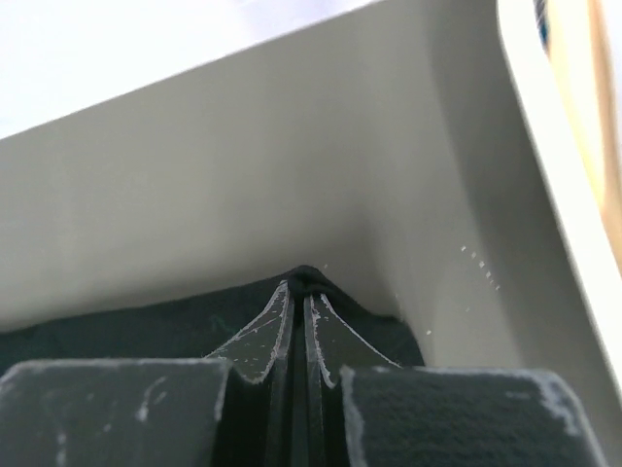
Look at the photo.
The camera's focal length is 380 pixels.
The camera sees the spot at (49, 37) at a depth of 10.6 in.
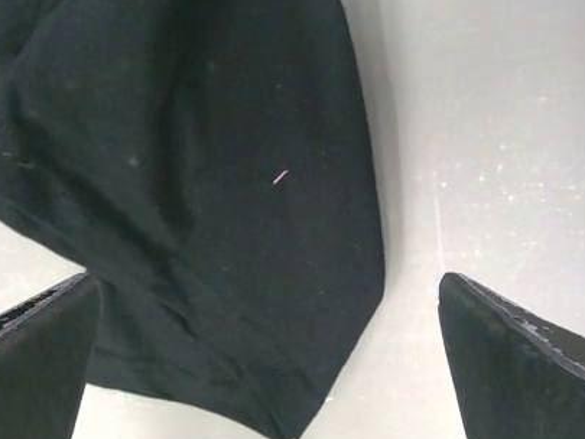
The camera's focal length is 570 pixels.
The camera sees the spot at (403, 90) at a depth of 8.9 in.
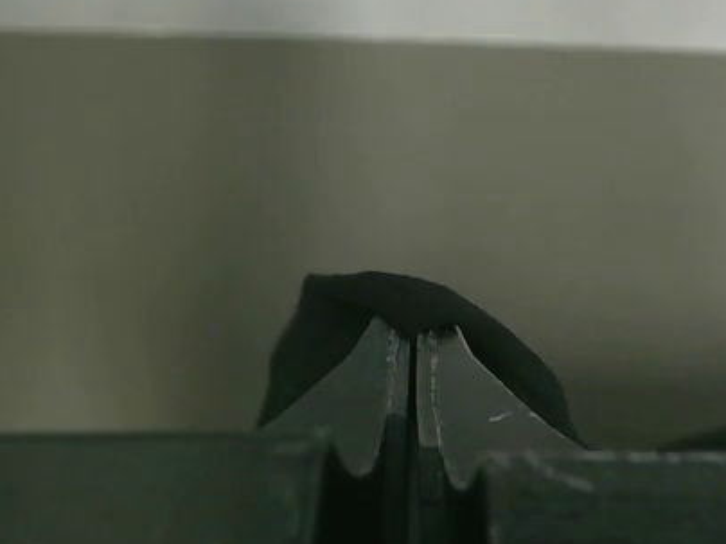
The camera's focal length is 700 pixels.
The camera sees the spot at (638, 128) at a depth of 19.8 in.
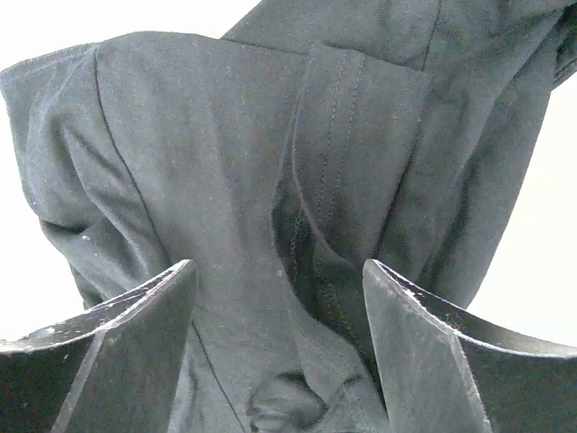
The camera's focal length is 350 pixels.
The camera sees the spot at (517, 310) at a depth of 5.9 in.
